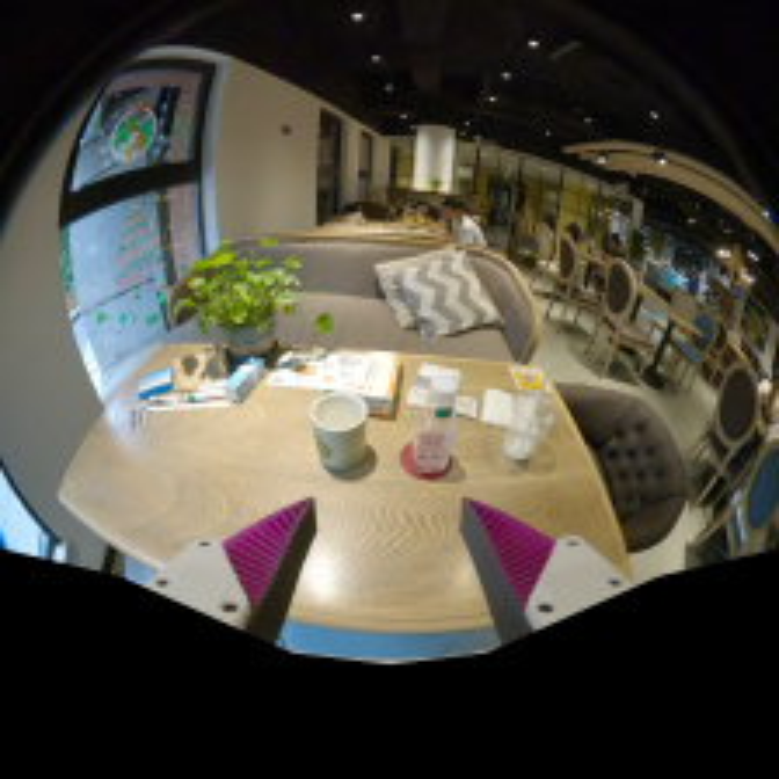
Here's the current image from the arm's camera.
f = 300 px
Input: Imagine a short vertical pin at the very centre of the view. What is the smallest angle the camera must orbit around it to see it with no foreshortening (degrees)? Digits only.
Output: 38
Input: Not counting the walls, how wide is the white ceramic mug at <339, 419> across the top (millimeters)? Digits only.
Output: 78
